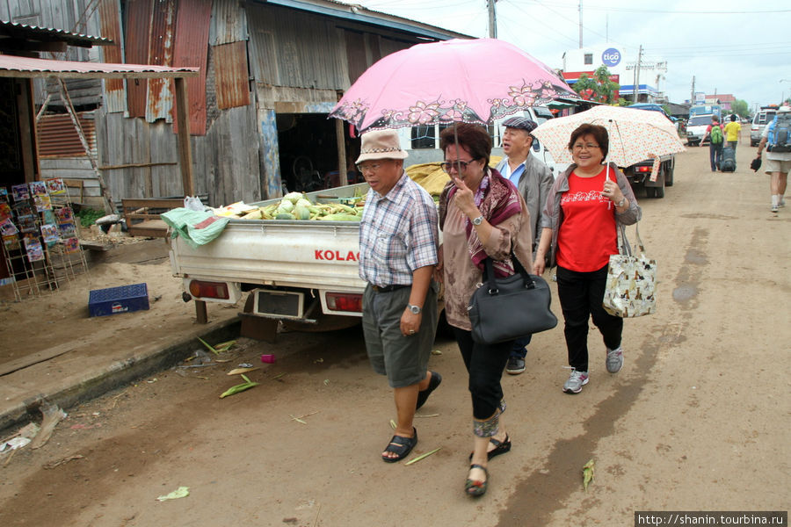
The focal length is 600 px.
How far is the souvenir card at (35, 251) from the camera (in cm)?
737.5
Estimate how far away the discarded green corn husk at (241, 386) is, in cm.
470.9
